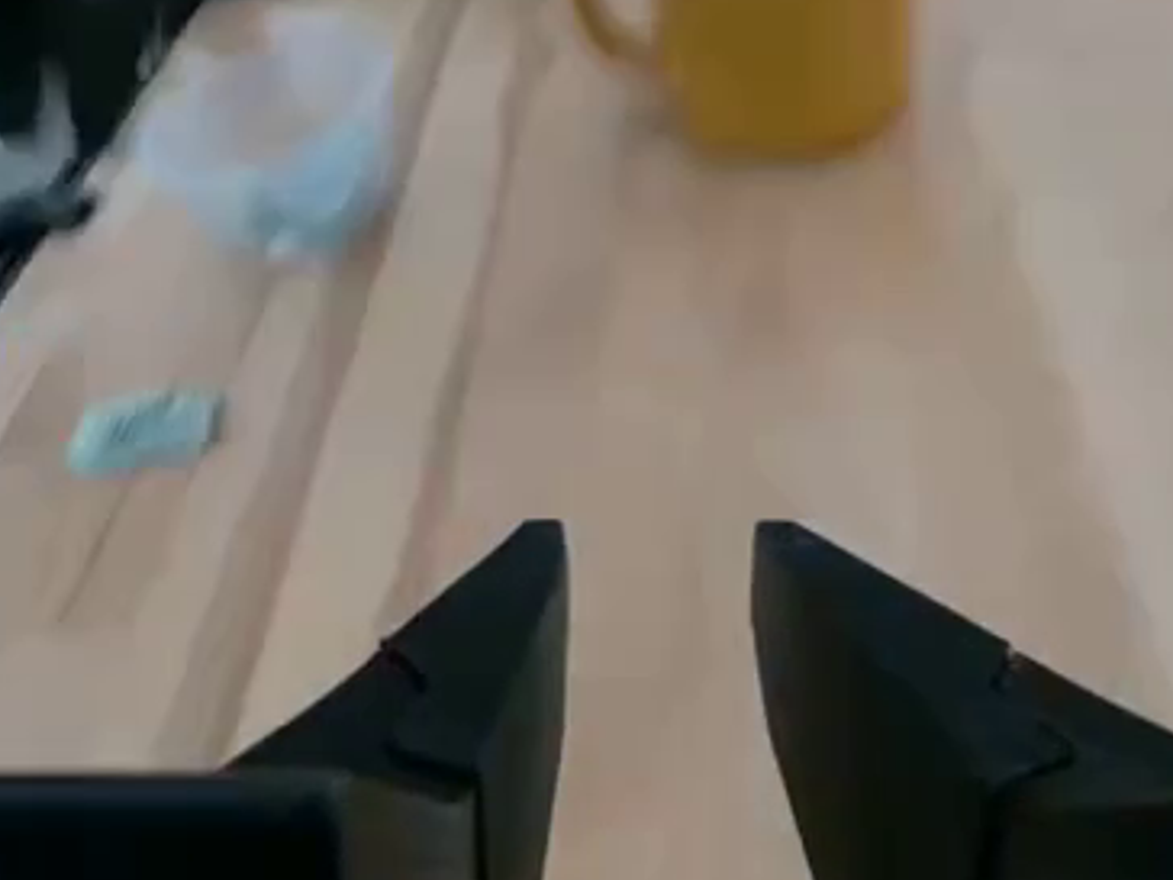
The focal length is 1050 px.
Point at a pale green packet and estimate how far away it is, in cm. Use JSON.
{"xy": [143, 430], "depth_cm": 37.4}
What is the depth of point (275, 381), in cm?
38.4
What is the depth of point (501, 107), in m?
0.48
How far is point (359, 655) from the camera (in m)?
0.29
